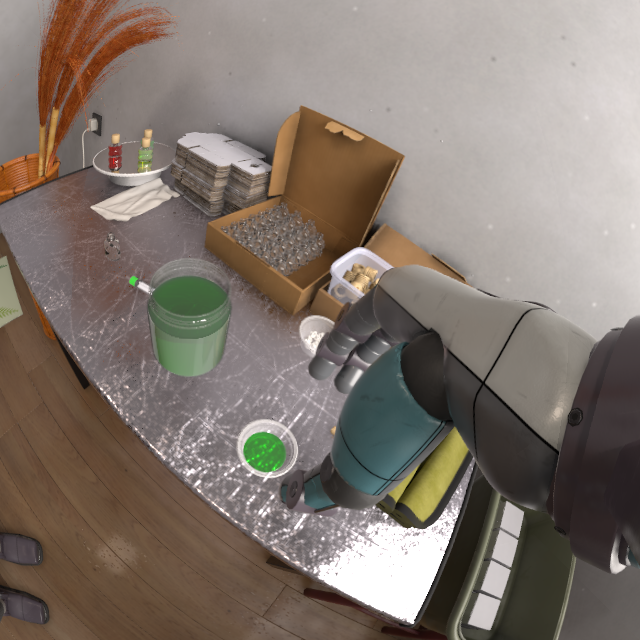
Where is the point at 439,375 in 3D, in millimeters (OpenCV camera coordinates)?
(35, 16, 88)

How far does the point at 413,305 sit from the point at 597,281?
1.654ft

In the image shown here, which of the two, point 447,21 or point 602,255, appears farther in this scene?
point 602,255

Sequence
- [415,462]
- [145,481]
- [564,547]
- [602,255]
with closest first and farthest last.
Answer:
1. [415,462]
2. [602,255]
3. [564,547]
4. [145,481]

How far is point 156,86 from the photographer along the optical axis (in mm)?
621

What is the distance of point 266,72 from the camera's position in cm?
48.3

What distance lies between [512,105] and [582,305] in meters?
0.345

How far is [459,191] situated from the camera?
1.465 ft

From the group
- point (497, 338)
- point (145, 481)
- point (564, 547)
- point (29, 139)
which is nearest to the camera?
point (497, 338)

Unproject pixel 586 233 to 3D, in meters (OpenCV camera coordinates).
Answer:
(0.416, -0.135, 0.358)

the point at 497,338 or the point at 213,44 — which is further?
the point at 213,44

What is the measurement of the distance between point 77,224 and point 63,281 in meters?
0.151

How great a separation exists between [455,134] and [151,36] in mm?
592

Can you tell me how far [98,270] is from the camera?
0.399 m

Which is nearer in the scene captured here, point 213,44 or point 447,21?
point 447,21

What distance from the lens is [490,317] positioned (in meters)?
0.080

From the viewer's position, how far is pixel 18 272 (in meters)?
1.067

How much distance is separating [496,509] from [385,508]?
0.295 metres

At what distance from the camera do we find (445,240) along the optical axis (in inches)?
19.84

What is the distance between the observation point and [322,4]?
0.356m

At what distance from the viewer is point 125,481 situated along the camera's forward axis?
0.796 meters

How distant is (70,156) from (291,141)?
1.406 m

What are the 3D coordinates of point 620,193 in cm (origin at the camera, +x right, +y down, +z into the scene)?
(44.9, -18.9, 29.4)
